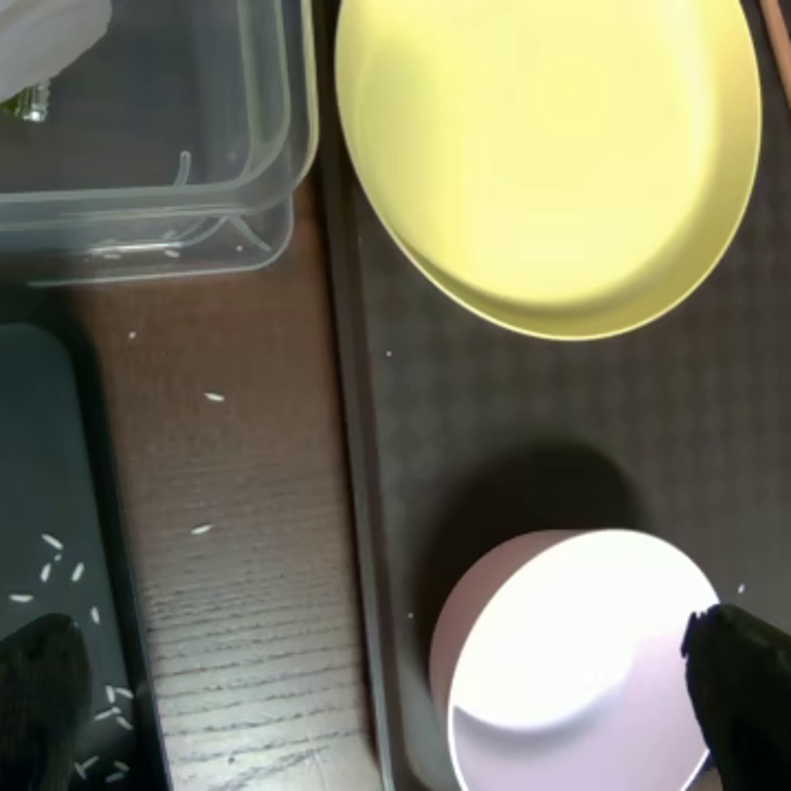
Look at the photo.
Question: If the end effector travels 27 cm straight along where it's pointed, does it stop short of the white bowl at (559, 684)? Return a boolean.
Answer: False

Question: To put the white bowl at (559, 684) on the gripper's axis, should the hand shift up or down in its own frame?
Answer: For pointing at the white bowl at (559, 684), the required vertical shift in the gripper frame is down.

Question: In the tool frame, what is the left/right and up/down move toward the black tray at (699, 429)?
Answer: The gripper should go 14.5 cm right and 8.4 cm down.

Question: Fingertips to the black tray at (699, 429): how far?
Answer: 27.2 cm from the fingertips.

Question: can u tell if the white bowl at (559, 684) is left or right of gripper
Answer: Right, as far as I can tell.

